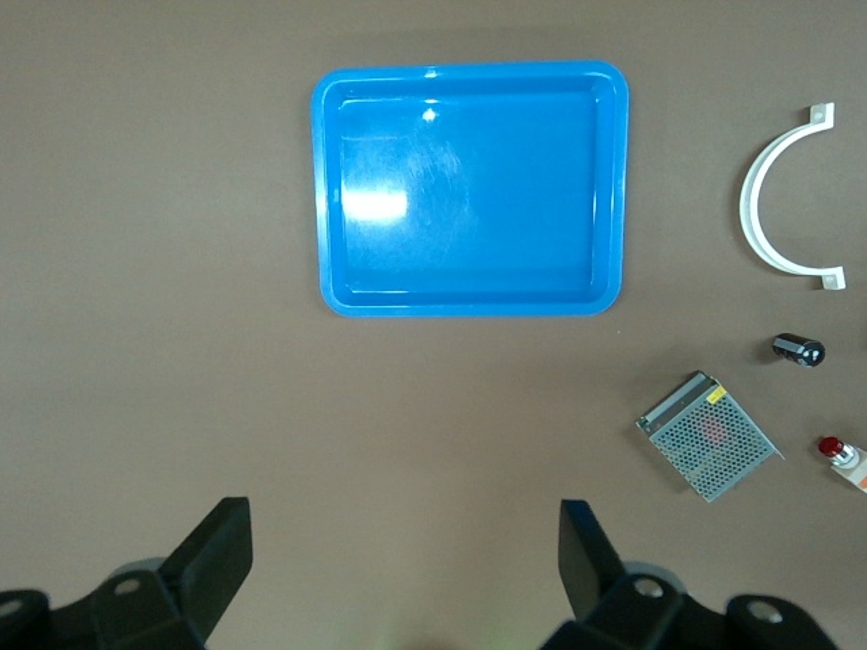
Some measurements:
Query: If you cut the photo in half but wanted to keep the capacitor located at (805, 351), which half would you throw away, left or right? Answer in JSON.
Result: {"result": "left"}
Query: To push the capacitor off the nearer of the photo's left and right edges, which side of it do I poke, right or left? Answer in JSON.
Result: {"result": "left"}
